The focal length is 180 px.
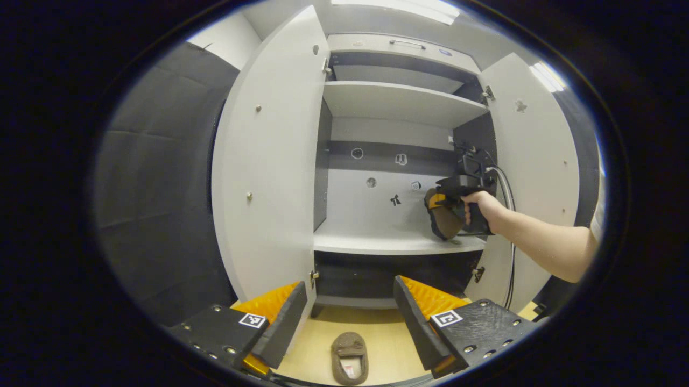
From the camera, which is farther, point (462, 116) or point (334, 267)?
point (334, 267)

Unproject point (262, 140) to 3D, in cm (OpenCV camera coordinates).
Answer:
(-9.1, -6.9, 16.3)

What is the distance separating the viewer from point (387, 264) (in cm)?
63.0

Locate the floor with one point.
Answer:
[387,333]

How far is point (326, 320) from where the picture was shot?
0.425 m

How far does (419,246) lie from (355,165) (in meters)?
0.423

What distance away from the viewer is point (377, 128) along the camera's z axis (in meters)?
0.638

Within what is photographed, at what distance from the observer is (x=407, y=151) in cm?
63.9

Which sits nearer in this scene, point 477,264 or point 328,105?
point 477,264

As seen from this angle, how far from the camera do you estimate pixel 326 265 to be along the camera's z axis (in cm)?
62.1

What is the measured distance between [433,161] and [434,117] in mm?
207

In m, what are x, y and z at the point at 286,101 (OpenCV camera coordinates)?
(-0.083, -0.151, 0.196)

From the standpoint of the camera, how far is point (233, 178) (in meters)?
0.126

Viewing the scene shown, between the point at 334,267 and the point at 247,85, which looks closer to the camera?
the point at 247,85

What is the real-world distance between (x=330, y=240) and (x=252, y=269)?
283 mm

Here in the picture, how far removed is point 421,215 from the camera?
0.649 m

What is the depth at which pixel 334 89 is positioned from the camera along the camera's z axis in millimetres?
412

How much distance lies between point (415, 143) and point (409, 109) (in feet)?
0.579
